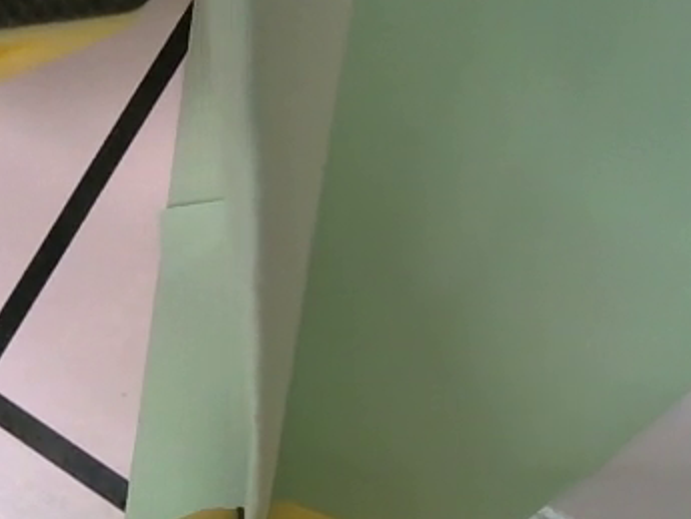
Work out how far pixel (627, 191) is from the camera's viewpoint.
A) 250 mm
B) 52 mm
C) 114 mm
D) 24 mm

C

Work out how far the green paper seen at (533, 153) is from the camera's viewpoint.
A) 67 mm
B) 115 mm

B

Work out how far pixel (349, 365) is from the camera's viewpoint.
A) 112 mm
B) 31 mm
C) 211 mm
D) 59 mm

A

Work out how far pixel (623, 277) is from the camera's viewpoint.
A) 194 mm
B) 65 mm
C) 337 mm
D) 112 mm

D

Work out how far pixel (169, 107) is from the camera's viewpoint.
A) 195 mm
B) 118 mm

B

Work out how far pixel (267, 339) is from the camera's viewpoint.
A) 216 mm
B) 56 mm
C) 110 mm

C

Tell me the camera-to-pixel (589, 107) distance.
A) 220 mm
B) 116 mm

B

